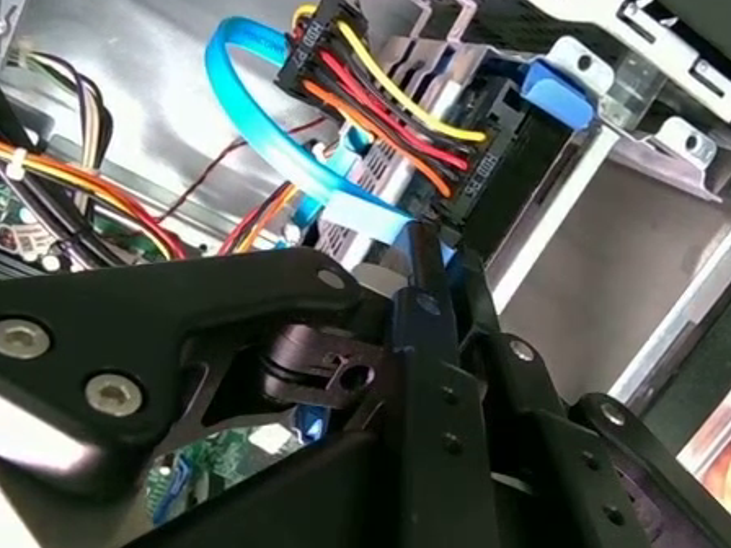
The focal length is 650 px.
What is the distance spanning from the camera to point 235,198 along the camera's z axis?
31.2 centimetres

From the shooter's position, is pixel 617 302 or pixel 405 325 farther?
pixel 617 302

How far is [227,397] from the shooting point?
10.7 cm

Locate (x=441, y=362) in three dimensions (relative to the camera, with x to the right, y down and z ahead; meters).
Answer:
(0.012, 0.014, 0.099)

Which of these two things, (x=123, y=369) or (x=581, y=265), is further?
(x=581, y=265)

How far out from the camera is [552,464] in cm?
8.9

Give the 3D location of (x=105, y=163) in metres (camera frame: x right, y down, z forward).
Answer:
(-0.118, -0.050, 0.299)

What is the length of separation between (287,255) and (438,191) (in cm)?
5.9

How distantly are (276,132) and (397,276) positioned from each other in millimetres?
52

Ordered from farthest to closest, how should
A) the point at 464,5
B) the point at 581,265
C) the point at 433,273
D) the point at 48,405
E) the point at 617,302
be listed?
1. the point at 581,265
2. the point at 617,302
3. the point at 464,5
4. the point at 433,273
5. the point at 48,405

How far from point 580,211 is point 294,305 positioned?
199mm

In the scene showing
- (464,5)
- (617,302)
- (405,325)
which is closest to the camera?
(405,325)

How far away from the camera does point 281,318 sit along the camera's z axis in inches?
4.04

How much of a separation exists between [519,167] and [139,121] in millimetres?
197

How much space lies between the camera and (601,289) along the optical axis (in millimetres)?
234

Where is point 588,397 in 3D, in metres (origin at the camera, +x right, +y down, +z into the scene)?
(0.042, 0.023, 0.120)

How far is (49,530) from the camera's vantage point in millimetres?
64

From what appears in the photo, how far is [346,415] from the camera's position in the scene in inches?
4.45

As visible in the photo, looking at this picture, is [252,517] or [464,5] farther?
[464,5]

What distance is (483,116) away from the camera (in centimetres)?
15.7

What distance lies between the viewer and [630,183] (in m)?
0.243

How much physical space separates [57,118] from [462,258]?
0.218m

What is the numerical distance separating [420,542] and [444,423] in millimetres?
23
